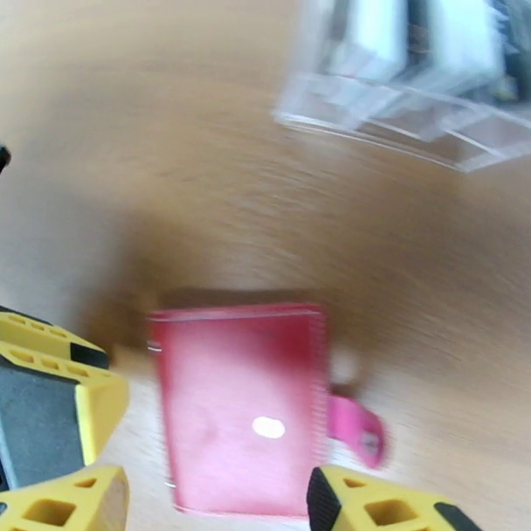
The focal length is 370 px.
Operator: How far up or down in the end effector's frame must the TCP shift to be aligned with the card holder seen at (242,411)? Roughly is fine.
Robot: Shift 0.04 metres down.
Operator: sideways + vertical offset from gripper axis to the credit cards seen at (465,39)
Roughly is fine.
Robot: You'd move 0.07 metres right and 0.12 metres up.
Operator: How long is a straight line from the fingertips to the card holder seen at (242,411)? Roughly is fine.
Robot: 0.07 metres in a straight line.
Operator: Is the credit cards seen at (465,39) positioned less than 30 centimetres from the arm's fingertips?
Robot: yes
